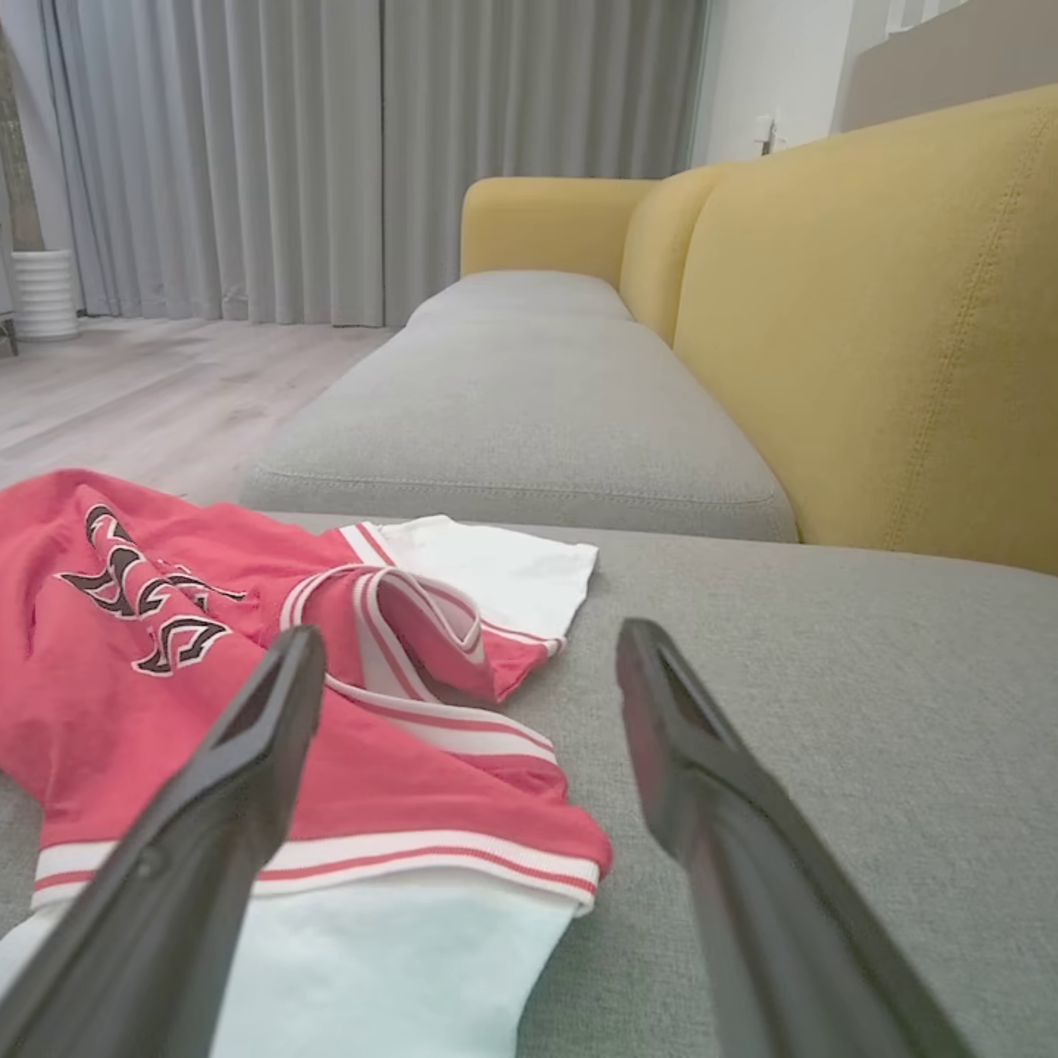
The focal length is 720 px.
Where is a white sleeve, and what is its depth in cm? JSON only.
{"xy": [522, 570], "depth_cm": 39.3}
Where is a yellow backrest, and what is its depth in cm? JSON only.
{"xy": [1019, 288], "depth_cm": 50.6}
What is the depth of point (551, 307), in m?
1.72
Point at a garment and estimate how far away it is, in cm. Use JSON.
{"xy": [44, 648], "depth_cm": 26.4}
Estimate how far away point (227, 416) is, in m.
2.15
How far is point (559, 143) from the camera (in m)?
3.40
